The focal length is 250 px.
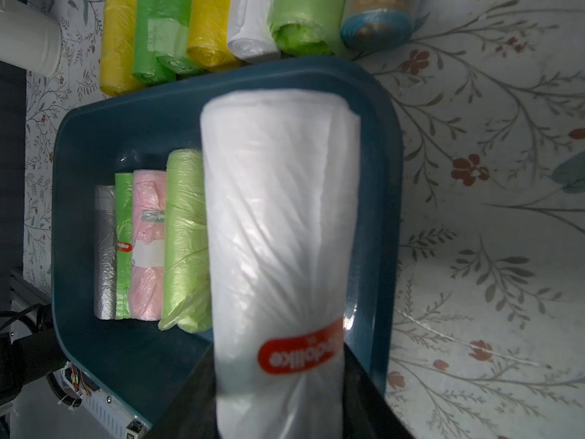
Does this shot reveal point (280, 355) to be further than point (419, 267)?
No

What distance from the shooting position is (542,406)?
0.147 metres

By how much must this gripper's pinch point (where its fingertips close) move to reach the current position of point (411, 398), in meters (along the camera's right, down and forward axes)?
(0.086, 0.067, 0.080)

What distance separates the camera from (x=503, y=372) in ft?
0.504

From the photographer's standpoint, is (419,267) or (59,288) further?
(59,288)

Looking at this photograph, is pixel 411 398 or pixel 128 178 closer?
pixel 411 398

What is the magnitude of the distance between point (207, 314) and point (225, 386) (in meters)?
0.153

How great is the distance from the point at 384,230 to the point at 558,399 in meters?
0.141

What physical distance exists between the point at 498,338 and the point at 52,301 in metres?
0.409

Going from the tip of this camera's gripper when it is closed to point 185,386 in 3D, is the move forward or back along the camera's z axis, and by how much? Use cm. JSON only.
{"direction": "back", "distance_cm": 2.6}

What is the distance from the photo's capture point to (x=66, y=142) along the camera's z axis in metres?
0.249

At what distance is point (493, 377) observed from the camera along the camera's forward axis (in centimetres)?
15.6

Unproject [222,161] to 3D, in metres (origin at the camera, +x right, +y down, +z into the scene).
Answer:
(-0.018, -0.014, 0.063)

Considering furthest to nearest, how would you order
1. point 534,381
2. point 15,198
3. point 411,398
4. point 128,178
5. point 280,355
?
point 15,198 → point 128,178 → point 411,398 → point 534,381 → point 280,355

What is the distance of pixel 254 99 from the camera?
0.061 m

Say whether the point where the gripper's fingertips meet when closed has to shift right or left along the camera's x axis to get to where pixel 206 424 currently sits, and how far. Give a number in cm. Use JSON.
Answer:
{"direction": "left", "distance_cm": 2.0}

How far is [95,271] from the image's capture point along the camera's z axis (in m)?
0.284

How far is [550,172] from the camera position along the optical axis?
14.1 centimetres

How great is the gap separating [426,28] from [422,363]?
20.8 centimetres

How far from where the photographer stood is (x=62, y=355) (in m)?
0.375

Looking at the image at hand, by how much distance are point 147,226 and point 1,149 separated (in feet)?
1.960

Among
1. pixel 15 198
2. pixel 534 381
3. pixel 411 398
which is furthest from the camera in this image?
pixel 15 198

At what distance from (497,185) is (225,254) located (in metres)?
0.166

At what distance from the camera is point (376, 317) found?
11.6cm

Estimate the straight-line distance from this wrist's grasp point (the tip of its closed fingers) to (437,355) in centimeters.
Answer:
12.7

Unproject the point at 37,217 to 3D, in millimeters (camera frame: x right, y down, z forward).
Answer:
(-501, -4, 460)

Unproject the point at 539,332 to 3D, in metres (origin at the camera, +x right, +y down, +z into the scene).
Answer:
(0.139, 0.059, 0.146)
